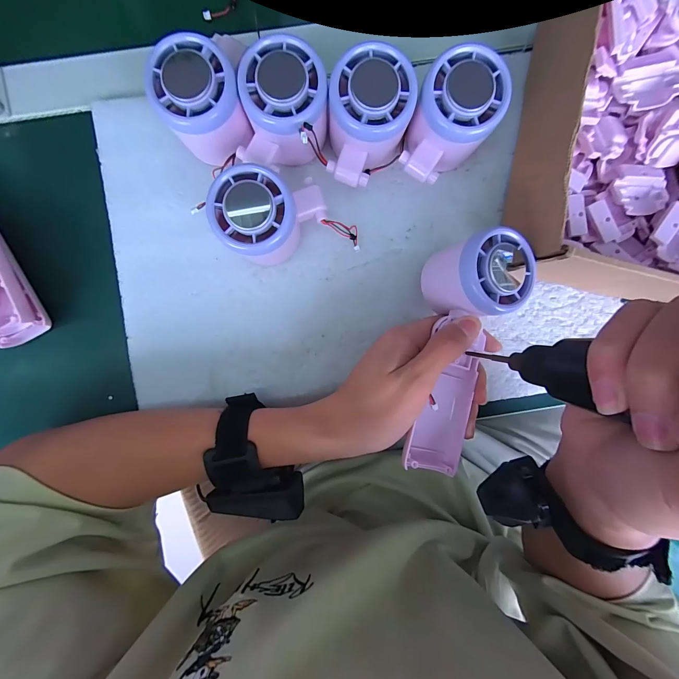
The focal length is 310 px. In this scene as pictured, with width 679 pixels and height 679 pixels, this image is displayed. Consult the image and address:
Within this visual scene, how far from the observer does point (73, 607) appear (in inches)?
6.75

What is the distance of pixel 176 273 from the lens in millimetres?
250

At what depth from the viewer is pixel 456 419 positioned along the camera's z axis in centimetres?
22.2

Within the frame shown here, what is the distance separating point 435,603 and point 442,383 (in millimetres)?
160

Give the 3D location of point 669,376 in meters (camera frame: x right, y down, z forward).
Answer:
(0.099, 0.011, 0.095)

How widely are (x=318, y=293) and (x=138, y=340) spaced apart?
0.150 meters

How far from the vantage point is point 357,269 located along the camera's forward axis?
25.5 cm

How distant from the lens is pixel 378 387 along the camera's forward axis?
0.193 meters

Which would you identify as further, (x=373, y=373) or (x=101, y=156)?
(x=101, y=156)

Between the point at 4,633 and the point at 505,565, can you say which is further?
the point at 505,565

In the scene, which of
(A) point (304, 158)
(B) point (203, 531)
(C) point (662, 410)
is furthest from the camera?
(B) point (203, 531)

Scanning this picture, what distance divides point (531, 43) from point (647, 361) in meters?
0.286

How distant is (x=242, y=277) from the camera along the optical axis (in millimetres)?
252

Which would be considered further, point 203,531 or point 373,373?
point 203,531

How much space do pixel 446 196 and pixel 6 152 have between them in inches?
13.95

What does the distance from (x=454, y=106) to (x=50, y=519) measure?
350 mm

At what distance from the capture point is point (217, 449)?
20.4 centimetres

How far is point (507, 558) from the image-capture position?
0.293 meters

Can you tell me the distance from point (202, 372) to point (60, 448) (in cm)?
9.7

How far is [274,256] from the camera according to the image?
0.250m

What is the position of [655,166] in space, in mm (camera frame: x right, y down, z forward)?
(225, -123, 224)

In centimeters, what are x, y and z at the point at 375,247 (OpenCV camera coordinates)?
(2.9, -7.4, 25.5)

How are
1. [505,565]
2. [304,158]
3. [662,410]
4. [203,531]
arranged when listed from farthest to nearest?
[203,531]
[505,565]
[304,158]
[662,410]
